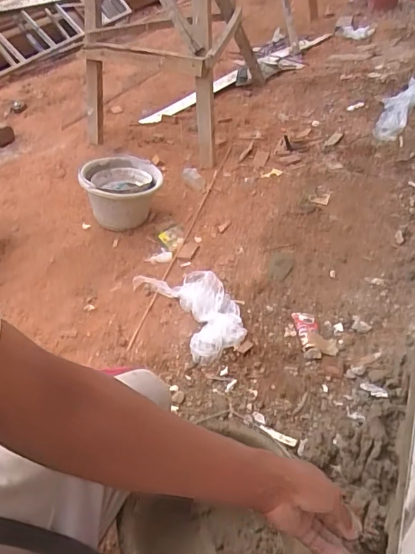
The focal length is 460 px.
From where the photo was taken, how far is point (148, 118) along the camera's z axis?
2236mm

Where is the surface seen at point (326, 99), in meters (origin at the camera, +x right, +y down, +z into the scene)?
(0.587, -0.874, 2.224)

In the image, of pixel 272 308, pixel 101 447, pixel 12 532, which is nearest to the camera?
pixel 101 447

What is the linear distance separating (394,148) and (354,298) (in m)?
0.871

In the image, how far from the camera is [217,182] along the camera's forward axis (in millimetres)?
1635

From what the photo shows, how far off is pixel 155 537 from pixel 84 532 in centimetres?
18.2

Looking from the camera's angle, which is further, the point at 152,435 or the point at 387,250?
the point at 387,250

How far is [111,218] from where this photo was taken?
4.486 feet

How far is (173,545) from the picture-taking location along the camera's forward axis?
672 millimetres

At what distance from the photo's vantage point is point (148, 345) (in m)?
1.114

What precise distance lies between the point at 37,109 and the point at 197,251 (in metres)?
1.533

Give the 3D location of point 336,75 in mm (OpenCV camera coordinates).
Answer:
(719, -1119, 2503)

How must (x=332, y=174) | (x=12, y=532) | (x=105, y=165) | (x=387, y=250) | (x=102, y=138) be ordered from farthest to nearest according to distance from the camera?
(x=102, y=138) > (x=332, y=174) > (x=105, y=165) > (x=387, y=250) > (x=12, y=532)

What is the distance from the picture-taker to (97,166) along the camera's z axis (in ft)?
4.778

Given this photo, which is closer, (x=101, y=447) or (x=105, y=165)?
(x=101, y=447)

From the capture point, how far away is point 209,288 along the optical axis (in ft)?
3.736

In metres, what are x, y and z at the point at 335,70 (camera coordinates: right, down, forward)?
(0.730, -1.182, 2.572)

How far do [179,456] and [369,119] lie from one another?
1885 millimetres

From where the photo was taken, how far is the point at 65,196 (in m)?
1.579

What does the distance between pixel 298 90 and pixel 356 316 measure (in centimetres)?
171.9

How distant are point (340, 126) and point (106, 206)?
3.792ft

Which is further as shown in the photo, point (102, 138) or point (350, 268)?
point (102, 138)

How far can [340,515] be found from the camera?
535 millimetres
